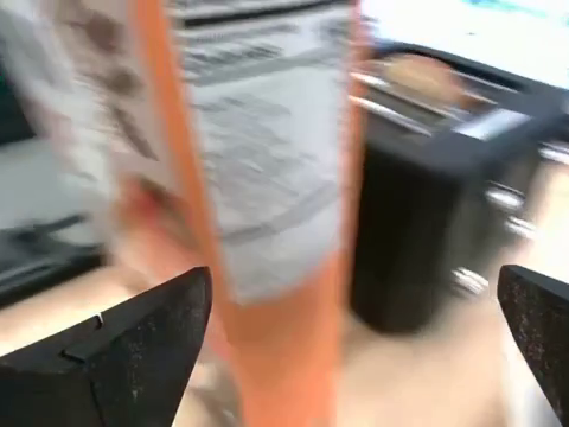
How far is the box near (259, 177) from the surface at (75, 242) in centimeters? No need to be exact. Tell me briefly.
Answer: The distance is about 37 centimeters.
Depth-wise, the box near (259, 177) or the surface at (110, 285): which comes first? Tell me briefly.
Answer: The box near (259, 177), it seems.
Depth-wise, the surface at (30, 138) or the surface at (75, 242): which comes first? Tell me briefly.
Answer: It looks like the surface at (75, 242) is nearer.
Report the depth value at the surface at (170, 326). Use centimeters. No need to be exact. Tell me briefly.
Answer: That's 9 centimeters.
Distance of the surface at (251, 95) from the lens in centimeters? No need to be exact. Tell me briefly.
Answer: About 9 centimeters.
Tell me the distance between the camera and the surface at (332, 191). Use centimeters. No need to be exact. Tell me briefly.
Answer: I'd say 13 centimeters.
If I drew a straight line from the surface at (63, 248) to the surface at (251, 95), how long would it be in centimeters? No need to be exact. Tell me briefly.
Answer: It's about 38 centimeters.
